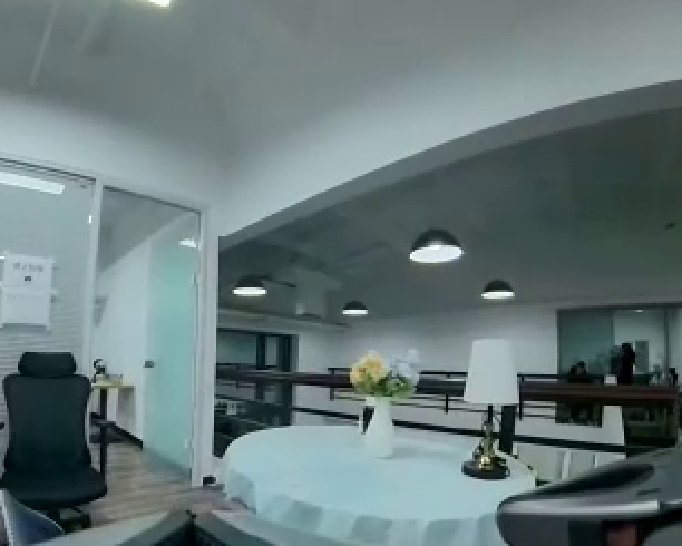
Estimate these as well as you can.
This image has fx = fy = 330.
Tell me: the point at x=206, y=52 or the point at x=110, y=141, which is nearer the camera?
Going with the point at x=110, y=141.
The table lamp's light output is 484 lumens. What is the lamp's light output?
The table lamp's light output is 484 lumens.
What's the distance to the point at x=21, y=328 from the camera position? Measure in centimeters.
The camera is 135 centimetres from the point at x=21, y=328.
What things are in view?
In view are a cloth-covered table, a vase of flowers, a table lamp, a black office chair, hanging lights, railings and glass partitions.
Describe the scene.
This is an indoor office-like space with a round table covered by a pale blue cloth, holding a vase of flowers and a lamp with a white shade. A black office chair stands on the left near glass partitions and a frosted door. Behind the table are dark railings, dome-shaped hanging lights and some dark figures in the background.
Find the distance between the table seen at x=375, y=471 and the camera. Measure in centimeters.
That's 90 centimetres.
